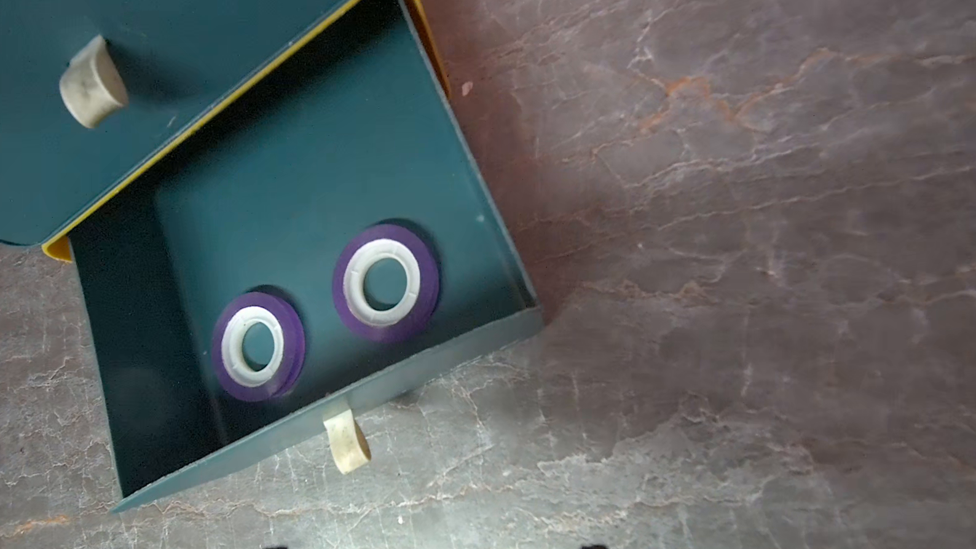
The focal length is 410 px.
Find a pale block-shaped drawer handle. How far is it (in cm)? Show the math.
Location: (92, 87)
Endpoints: (77, 53), (104, 117)
Size in pixels = sqrt((104 - 77)**2 + (117 - 53)**2) = 69 px
Actual size ~ 2.0 cm
Distance = focal length * actual size / size in pixels = 410 * 2.0 / 69 = 11.9 cm
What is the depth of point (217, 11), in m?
0.128
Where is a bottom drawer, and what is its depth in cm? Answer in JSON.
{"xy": [338, 151], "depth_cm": 22.3}
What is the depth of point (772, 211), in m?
0.164
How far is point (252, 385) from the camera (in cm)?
22.3
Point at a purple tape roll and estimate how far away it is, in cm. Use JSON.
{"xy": [387, 241], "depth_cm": 20.4}
